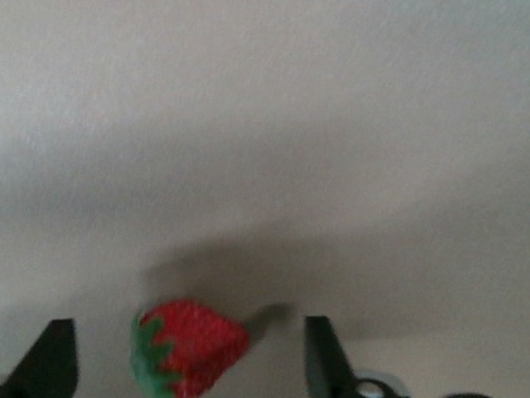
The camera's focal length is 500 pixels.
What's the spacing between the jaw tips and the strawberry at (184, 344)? Around 0.4 cm to the strawberry at (184, 344).
